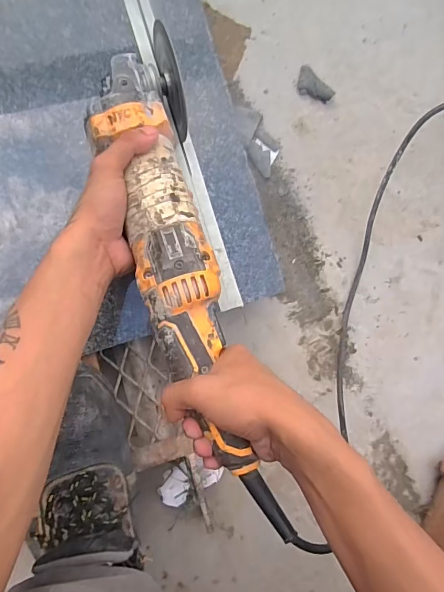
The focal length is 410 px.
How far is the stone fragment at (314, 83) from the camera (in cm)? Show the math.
Edges: (300, 68), (331, 98)
Actual size ≈ 5.4 cm
Size in the image = √((331 - 300)² + (98 - 68)²) = 43 px
Depth = focal length · actual size / size in the image = 410 · 5.4 / 43 = 51.5 cm
